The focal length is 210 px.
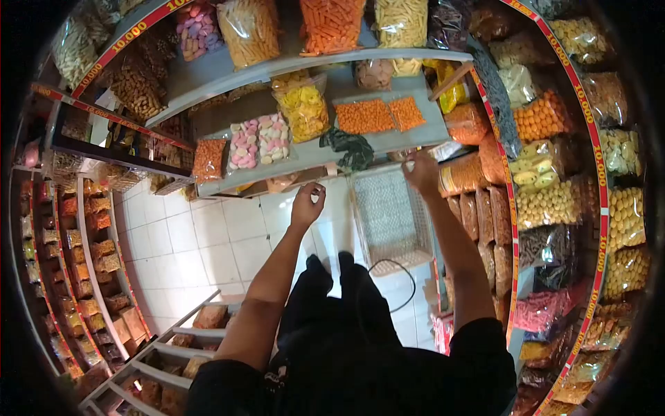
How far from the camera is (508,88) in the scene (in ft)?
1.446

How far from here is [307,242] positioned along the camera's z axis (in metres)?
1.375

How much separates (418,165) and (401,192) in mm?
852

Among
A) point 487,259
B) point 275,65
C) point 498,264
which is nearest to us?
point 275,65

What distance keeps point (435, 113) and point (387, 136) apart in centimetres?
24.6

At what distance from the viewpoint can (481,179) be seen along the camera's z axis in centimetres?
75.4

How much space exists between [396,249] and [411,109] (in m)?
0.891

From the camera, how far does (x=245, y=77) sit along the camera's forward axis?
17.93 inches

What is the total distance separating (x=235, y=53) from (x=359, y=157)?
0.545 metres

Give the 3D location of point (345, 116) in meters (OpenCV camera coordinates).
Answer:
(0.042, -0.333, 0.759)

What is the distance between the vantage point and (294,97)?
1.923 feet

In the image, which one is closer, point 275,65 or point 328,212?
point 275,65

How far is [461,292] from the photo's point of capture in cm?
32.7

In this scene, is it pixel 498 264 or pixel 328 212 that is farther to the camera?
pixel 328 212

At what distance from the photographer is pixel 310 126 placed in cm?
69.6

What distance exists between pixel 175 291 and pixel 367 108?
1781mm

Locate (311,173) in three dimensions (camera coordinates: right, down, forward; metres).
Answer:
(-0.123, -0.168, 1.139)

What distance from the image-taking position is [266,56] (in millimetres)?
425

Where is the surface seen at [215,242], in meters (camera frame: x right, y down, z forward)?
(-0.829, 0.265, 1.315)

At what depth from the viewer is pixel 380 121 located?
743 mm

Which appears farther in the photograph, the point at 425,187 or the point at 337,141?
the point at 337,141

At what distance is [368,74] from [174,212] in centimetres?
153.0

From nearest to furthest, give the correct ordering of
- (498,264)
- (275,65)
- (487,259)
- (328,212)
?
(275,65), (498,264), (487,259), (328,212)
